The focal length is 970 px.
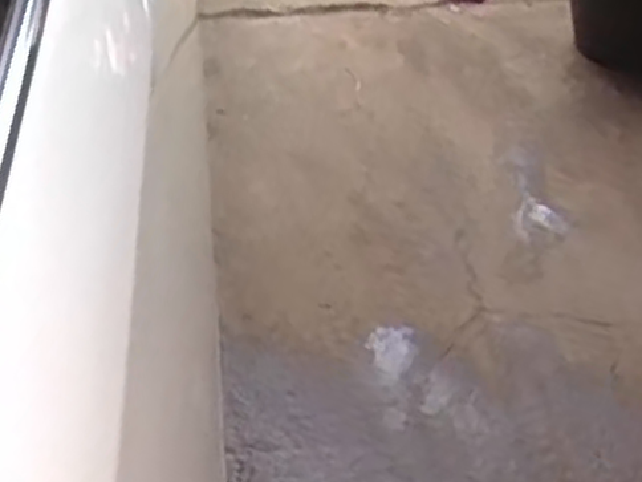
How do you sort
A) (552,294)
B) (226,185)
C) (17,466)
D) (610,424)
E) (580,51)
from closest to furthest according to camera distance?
(17,466), (610,424), (552,294), (226,185), (580,51)

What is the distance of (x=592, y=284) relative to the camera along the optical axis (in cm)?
177.4

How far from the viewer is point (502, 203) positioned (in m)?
1.98

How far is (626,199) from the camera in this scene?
6.177 ft

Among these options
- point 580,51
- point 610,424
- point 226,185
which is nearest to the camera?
point 610,424

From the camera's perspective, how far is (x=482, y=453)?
159.0 cm

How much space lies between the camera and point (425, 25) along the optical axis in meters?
2.40

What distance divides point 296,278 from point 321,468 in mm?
402

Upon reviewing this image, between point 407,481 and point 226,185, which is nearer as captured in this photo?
point 407,481

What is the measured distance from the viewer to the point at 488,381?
1.68 meters

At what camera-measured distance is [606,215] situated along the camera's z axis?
1864 mm

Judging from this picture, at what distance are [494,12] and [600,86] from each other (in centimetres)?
41.4

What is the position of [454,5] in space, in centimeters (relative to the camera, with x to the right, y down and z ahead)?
(34.0, -60.1, 245.0)

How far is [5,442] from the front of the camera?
4.701 feet

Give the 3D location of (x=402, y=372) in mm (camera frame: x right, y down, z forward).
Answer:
(142, 228, 1687)

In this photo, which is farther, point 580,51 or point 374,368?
point 580,51

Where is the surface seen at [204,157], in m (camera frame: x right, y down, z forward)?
(-0.235, -0.171, 2.010)

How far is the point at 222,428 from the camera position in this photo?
5.267 ft

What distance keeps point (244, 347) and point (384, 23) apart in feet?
3.35

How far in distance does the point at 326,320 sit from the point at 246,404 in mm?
234

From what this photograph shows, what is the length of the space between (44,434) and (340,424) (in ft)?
1.54

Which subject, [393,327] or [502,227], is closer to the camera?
[393,327]

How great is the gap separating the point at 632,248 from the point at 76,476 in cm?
105.3
